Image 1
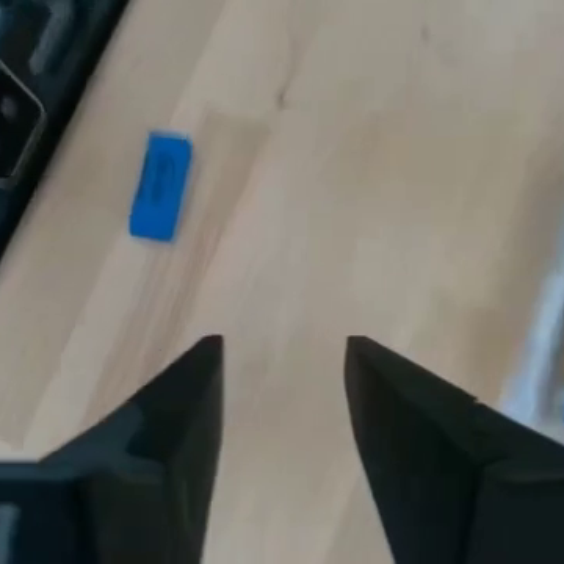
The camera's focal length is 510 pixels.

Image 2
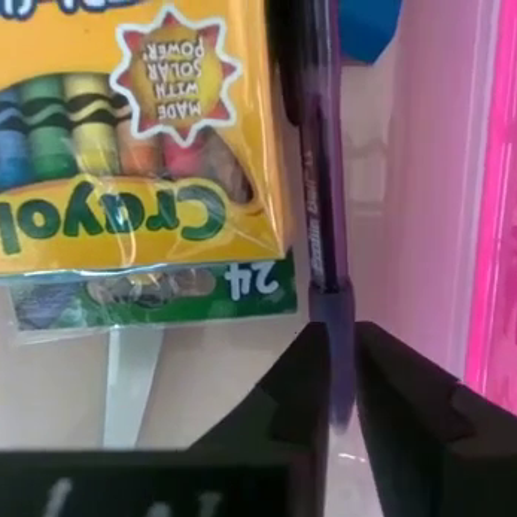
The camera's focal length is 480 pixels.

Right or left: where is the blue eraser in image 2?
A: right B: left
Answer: A
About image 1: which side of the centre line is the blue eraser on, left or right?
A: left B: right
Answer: A
